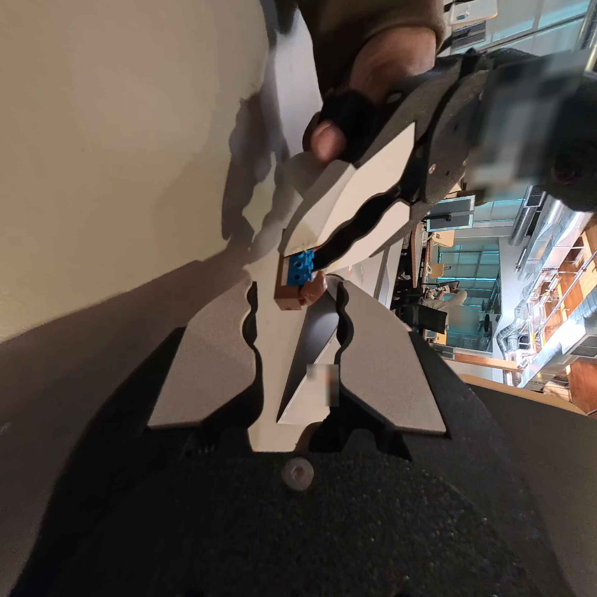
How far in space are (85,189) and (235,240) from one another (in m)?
0.084

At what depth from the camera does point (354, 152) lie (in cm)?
12.2

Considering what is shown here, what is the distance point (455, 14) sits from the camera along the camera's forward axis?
1466 millimetres

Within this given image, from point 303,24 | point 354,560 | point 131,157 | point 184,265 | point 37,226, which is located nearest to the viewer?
point 354,560

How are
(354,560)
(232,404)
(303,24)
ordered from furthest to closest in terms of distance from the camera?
(303,24) → (232,404) → (354,560)

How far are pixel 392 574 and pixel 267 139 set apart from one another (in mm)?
233

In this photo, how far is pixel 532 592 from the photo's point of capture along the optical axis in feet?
0.124

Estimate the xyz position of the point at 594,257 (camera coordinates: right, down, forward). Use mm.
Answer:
(4689, -652, 3962)

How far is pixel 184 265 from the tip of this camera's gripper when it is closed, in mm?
65

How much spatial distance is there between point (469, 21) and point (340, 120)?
6.999 ft

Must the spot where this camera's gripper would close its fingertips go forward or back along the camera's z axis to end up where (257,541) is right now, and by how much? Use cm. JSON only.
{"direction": "back", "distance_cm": 10.3}

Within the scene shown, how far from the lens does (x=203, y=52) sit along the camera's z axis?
0.467ft

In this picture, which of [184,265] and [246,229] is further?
[246,229]

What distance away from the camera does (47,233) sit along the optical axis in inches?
3.61

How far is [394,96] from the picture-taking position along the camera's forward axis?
0.120 meters

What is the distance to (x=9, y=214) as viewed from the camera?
8.3 cm

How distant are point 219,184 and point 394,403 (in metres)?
0.156

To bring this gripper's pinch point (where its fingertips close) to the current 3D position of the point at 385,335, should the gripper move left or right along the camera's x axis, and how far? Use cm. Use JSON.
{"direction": "right", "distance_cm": 3.2}

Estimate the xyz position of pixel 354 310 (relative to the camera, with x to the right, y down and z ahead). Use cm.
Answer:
(2.3, 0.5, 10.4)

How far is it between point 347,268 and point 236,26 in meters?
0.234

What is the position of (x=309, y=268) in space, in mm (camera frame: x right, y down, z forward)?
(6, -18, 147)

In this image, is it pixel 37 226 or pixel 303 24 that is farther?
pixel 303 24

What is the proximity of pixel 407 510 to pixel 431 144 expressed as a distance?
0.162 meters

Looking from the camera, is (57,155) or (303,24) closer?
(57,155)

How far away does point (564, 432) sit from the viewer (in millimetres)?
423

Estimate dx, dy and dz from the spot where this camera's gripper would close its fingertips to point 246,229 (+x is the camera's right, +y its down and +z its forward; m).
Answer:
(-0.038, -0.042, 0.037)

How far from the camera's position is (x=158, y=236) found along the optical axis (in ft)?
0.417
